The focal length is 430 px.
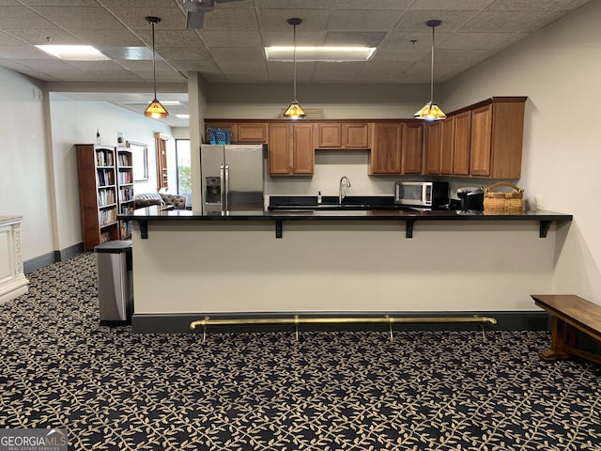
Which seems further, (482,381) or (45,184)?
(45,184)

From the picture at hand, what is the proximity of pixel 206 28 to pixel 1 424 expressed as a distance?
3.50m

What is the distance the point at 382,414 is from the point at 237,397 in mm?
888

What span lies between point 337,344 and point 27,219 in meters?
4.95

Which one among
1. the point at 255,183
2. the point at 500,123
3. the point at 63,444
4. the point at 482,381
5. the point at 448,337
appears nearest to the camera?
the point at 63,444

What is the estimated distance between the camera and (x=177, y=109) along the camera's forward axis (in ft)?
30.0

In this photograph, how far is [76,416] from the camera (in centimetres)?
246

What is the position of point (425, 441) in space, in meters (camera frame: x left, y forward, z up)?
(-0.65, 2.24, -1.12)

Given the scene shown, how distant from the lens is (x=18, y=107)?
5863mm

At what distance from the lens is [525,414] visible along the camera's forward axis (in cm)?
249

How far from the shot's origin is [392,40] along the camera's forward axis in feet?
14.6

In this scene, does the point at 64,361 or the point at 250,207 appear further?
the point at 250,207

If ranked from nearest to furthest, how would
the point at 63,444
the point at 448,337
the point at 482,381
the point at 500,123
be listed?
1. the point at 63,444
2. the point at 482,381
3. the point at 448,337
4. the point at 500,123

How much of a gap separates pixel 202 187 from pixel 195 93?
1295 mm

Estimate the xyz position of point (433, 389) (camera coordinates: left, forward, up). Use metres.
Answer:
(-0.86, 2.77, -1.05)

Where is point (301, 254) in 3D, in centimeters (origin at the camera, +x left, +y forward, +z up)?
(-1, 378, -25)

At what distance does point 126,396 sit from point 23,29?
3.61 metres

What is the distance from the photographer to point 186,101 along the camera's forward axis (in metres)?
7.87

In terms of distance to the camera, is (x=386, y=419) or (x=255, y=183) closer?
(x=386, y=419)

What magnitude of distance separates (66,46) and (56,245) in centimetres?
322

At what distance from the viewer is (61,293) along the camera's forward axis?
4984mm

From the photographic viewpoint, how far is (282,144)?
655 cm

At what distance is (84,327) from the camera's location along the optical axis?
390 cm
